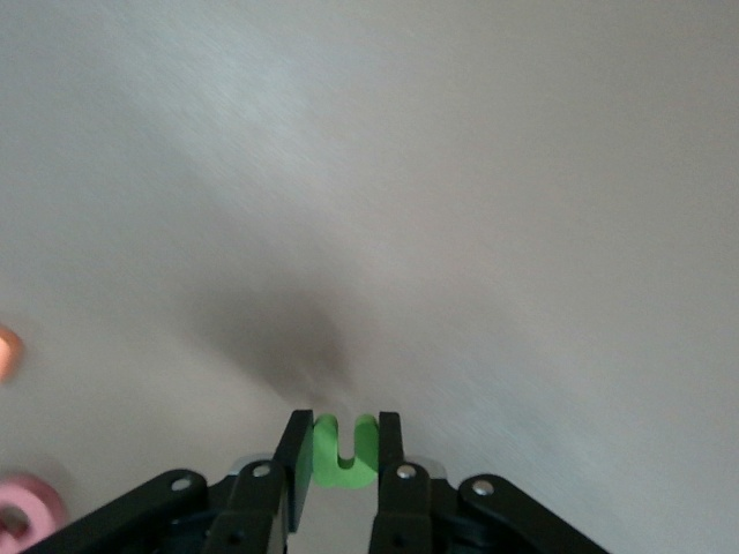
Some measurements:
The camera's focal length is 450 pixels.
the bright green U-shaped letter located at (345,474) distance to camera	147 mm
pixel (258,483) distance to camera	112 mm
pixel (525,57) distance to camera	183 mm
pixel (237,50) distance to camera	173 mm
pixel (133,484) distance to camera	188 mm
pixel (221,463) distance to camera	190 mm
pixel (159,28) camera range	170 mm
pixel (613,91) z-depth	188 mm
